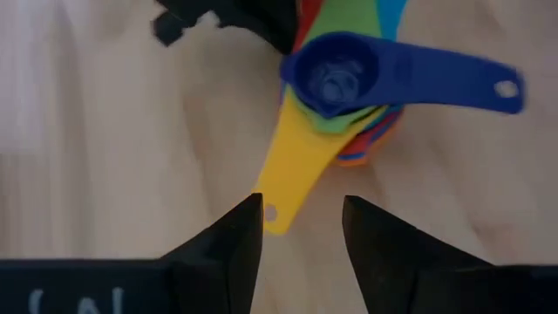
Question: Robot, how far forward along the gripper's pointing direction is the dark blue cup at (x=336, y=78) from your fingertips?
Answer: 0.071 m

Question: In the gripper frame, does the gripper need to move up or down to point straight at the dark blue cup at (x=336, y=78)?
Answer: up

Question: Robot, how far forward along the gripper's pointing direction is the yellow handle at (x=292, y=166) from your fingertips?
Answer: 0.054 m

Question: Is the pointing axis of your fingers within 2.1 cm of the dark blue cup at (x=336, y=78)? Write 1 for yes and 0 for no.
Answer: 0

